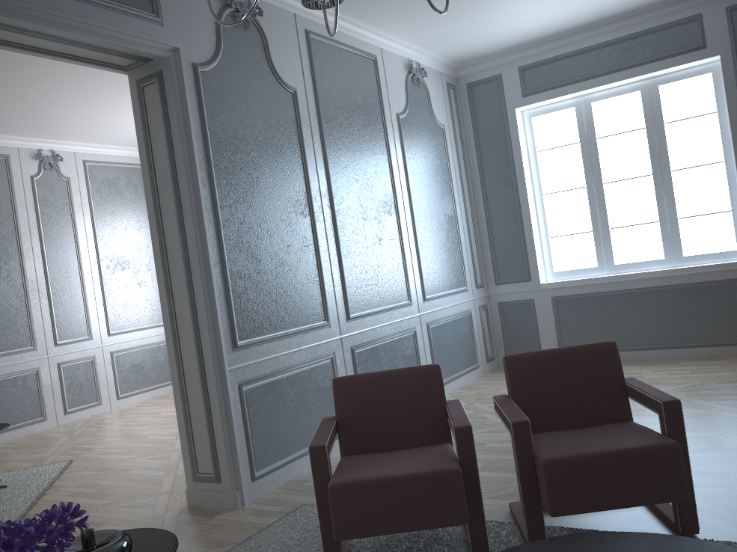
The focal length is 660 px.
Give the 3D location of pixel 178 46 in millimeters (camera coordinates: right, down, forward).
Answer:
(-917, -1107, 3193)

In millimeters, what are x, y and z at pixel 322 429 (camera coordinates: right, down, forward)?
(-173, 585, 2532)

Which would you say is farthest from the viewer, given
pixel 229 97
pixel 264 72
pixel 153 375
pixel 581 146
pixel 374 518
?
pixel 153 375

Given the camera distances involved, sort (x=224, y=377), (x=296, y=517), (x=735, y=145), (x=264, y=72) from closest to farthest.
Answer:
1. (x=296, y=517)
2. (x=224, y=377)
3. (x=264, y=72)
4. (x=735, y=145)

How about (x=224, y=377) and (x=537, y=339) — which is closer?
(x=224, y=377)

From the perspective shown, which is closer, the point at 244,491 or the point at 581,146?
the point at 244,491

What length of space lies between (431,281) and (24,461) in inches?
130

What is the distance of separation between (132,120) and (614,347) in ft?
16.8

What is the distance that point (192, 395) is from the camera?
129 inches

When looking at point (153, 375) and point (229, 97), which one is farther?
point (153, 375)

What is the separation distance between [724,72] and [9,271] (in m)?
6.22

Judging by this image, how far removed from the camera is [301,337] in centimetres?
374

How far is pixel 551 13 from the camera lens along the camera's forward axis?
493 centimetres

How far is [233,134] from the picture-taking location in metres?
3.46

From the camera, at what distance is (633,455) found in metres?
2.11

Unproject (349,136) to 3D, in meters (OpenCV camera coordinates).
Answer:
(-0.12, -0.93, 4.40)

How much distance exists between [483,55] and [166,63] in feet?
11.0

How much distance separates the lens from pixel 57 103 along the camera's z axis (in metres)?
5.40

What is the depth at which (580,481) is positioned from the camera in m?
2.12

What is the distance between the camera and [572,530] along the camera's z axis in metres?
2.39

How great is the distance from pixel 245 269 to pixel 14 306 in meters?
3.74

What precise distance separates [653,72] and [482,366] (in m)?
2.75

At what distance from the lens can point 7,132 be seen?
6.01 metres
